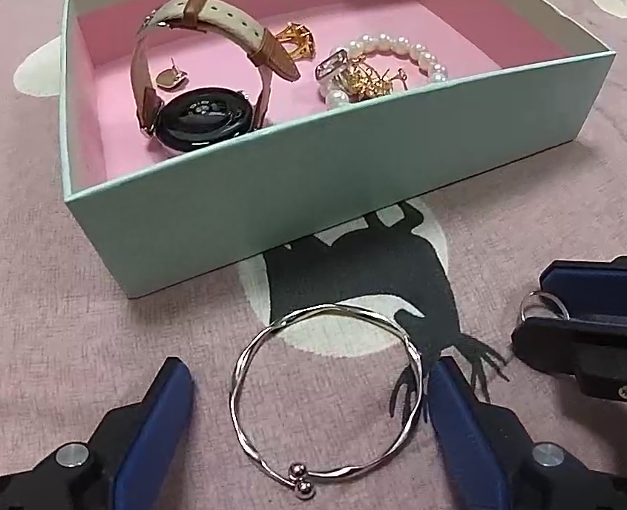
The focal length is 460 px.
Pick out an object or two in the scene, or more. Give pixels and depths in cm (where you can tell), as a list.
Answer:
- watch [205, 116]: 16.8 cm
- pearl bracelet [401, 51]
- twisted silver bangle [324, 404]
- gold ring [297, 39]
- mint-green box [345, 182]: 13.5 cm

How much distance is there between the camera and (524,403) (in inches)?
4.50

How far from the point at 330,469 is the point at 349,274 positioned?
0.060 meters

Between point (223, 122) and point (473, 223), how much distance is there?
3.90 inches

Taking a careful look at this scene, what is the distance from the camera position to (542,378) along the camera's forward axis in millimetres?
118

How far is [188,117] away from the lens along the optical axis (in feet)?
0.551

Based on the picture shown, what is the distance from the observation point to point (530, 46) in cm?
18.2

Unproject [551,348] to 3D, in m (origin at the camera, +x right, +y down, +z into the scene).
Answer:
(0.066, 0.026, 0.112)

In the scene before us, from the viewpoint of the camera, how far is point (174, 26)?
0.130 meters

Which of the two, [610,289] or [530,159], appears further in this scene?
[530,159]

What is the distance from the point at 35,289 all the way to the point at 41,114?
9.9 cm

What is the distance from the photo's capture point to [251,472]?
0.104 metres

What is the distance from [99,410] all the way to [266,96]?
0.395ft

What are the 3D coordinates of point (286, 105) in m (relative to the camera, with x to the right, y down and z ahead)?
(-0.011, -0.063, 0.187)

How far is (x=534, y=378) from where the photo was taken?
0.119 metres

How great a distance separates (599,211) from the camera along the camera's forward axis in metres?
0.155

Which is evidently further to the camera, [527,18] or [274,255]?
[527,18]

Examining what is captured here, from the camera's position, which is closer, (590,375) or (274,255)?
(590,375)
